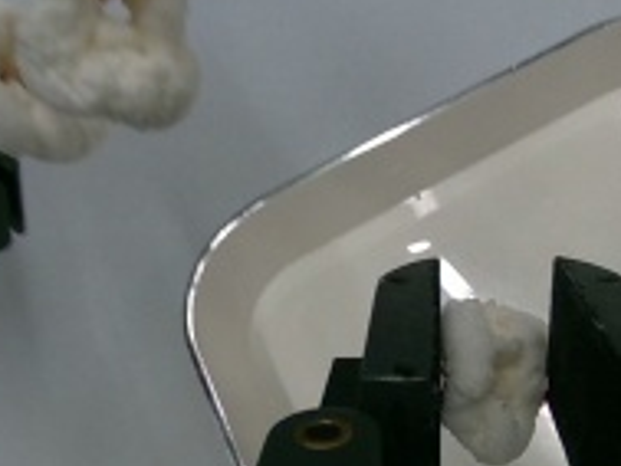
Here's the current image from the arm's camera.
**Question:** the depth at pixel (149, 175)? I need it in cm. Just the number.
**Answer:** 21.8

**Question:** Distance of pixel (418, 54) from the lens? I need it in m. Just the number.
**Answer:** 0.218

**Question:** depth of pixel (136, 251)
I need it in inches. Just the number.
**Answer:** 7.9

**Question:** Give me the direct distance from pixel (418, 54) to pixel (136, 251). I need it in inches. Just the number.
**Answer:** 3.9

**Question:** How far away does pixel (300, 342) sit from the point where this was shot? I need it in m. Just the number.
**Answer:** 0.167

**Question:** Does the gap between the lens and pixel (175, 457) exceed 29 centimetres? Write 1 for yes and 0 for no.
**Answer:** 0

